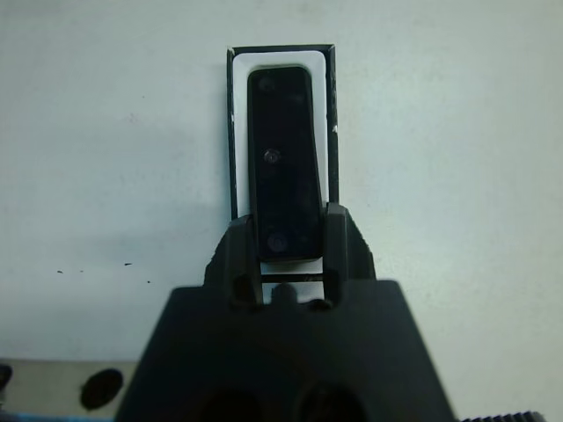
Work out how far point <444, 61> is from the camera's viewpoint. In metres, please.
0.141 metres.
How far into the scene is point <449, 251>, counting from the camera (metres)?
0.142 metres.
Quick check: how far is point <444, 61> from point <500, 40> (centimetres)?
3.7 centimetres.
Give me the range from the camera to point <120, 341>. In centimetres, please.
13.8 centimetres.
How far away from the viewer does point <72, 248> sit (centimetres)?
13.7 centimetres.
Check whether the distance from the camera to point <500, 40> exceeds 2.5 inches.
Yep.
